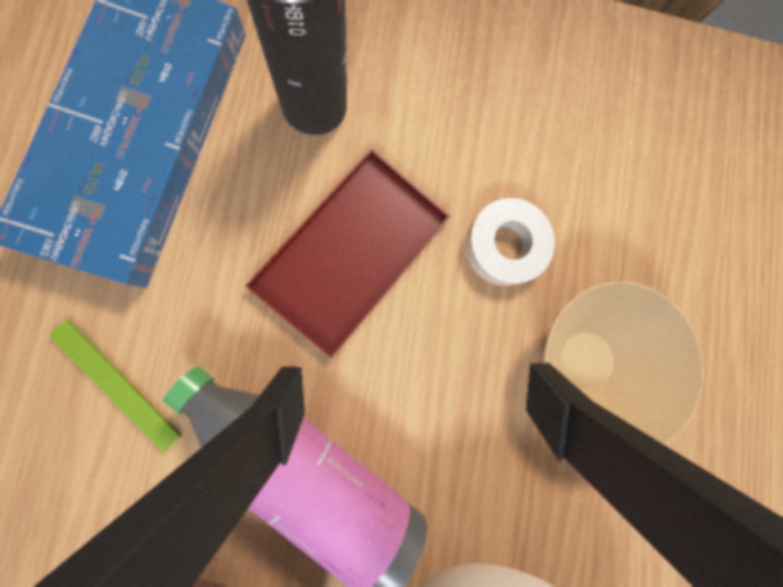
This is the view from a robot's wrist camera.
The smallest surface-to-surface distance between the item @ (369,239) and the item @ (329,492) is 44 mm.
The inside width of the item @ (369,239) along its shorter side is 80 mm.
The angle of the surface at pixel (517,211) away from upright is 89 degrees.
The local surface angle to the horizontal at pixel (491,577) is 74 degrees.
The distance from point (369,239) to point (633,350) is 231 mm.
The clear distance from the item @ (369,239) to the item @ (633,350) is 109 mm.
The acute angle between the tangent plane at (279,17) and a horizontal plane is 90 degrees.
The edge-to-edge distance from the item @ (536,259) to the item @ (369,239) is 18 mm.
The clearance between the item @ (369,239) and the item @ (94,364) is 107 mm.
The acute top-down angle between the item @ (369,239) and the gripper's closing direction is 49 degrees.
